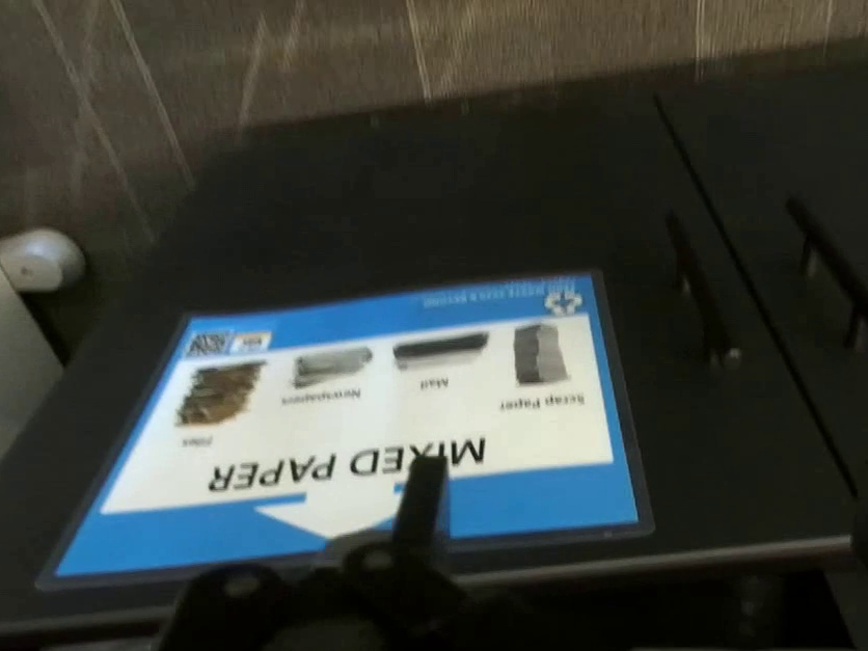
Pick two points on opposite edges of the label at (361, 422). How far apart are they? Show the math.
Actual span ≈ 27.8 cm
Edges: (125, 443), (616, 400)
Apparent span = √((616 − 125)² + (443 − 400)²) = 493 px
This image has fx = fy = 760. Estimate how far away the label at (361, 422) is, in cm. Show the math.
Depth = focal length × actual span / apparent span = 760 × 27.8 / 493 = 42.9 cm
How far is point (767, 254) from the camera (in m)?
0.502
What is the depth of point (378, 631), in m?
0.106
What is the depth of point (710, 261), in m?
0.505
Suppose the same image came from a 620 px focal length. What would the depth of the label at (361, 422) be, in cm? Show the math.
Depth = focal length × actual span / apparent span = 620 × 27.8 / 493 = 35.0 cm
